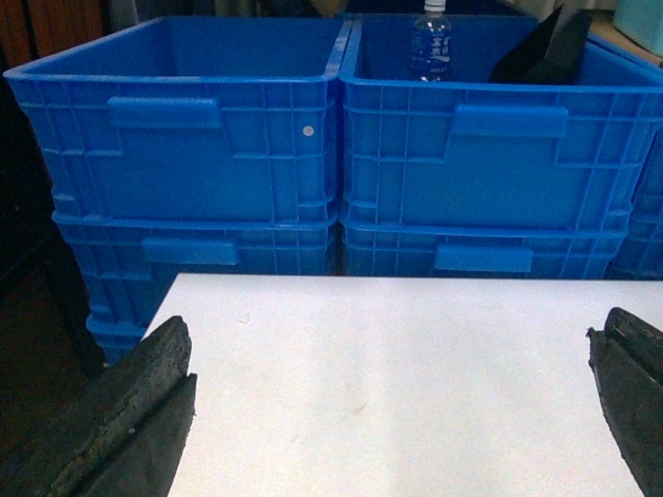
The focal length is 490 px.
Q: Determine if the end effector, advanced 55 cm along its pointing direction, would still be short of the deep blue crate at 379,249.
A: No
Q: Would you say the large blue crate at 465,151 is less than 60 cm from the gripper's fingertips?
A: Yes
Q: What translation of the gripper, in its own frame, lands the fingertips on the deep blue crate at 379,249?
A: Right 2.2 cm; down 22.8 cm; forward 37.5 cm
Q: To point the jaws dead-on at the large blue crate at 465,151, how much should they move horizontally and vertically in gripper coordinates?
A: Right 10.2 cm; down 11.1 cm
